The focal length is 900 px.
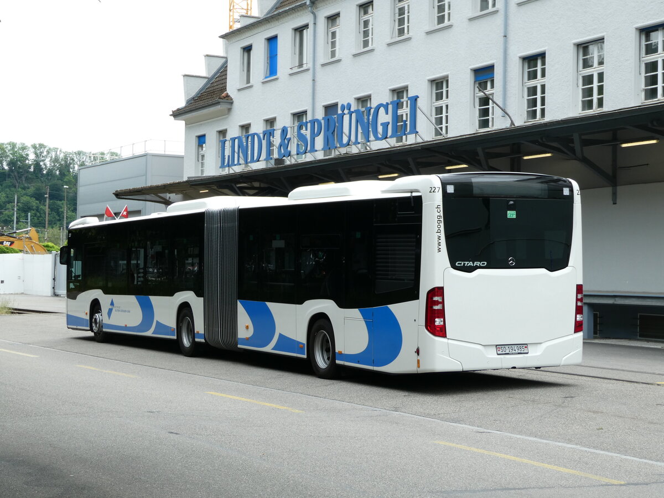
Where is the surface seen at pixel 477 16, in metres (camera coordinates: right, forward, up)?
(4.01, 24.73, 6.42)

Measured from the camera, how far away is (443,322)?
11.4 m

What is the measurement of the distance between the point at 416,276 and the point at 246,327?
472 centimetres

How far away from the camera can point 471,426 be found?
30.1 feet

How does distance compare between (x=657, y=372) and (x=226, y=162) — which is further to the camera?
(x=226, y=162)

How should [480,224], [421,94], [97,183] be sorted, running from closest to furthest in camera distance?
[480,224] → [421,94] → [97,183]

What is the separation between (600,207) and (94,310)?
12.3 m

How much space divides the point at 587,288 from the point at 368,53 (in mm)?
11457

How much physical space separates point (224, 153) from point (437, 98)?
10.2m

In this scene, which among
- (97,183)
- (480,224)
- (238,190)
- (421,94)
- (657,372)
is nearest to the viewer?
(480,224)

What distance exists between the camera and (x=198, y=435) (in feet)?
27.9

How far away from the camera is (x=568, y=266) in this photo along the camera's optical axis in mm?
12188

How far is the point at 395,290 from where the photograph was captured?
1193cm

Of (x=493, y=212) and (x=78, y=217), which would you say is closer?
(x=493, y=212)

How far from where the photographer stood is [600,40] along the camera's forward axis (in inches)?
848

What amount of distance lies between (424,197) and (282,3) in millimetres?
25045

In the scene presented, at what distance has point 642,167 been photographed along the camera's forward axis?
20125mm

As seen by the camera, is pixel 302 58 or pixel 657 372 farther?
pixel 302 58

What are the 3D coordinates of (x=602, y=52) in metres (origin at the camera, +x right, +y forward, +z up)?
(6.49, 21.50, 4.70)

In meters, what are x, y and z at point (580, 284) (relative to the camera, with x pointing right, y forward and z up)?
(3.40, 12.28, -0.49)

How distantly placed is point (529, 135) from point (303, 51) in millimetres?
16149

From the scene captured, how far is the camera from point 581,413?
999 cm

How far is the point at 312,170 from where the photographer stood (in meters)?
25.5
